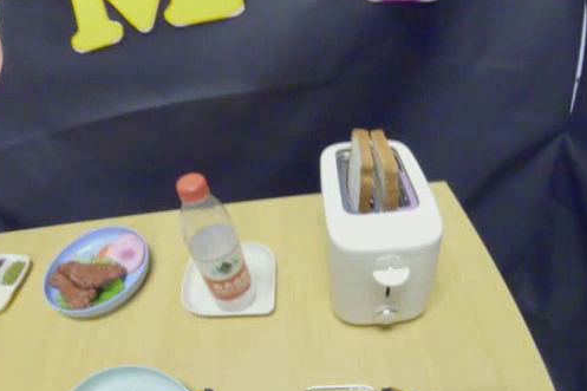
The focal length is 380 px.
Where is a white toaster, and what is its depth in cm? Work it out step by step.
Location: (385, 241)
Endpoints: (327, 236), (442, 226)
Size in pixels = sqrt((442 - 327)**2 + (236 - 226)**2) = 115 px
Actual size ~ 11.1 cm
Distance from the camera = focal length * actual size / size in pixels = 380 * 11.1 / 115 = 36.7 cm
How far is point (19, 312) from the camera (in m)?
0.51
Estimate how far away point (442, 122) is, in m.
0.72
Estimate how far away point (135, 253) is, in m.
0.58
